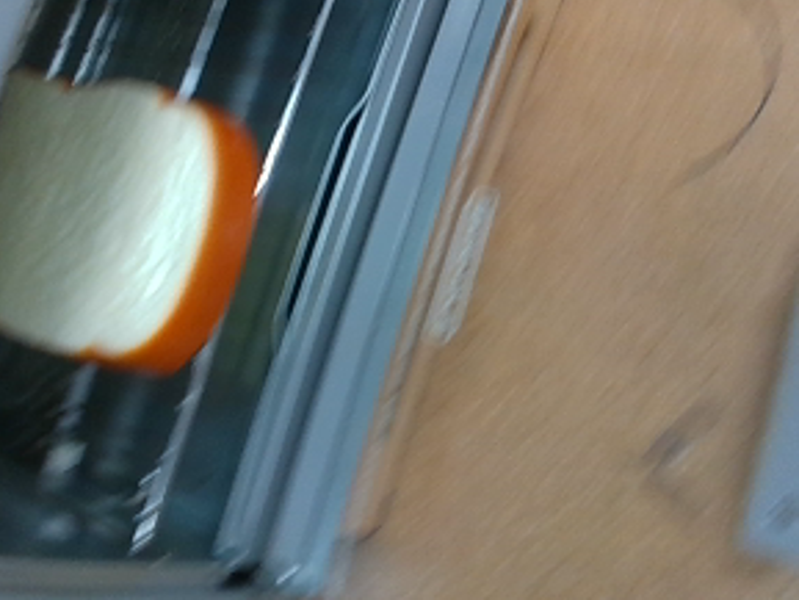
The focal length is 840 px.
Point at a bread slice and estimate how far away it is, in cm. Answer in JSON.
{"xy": [100, 233], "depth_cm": 29.3}
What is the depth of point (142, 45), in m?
0.426
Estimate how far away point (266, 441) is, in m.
0.321
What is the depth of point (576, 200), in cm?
37.7
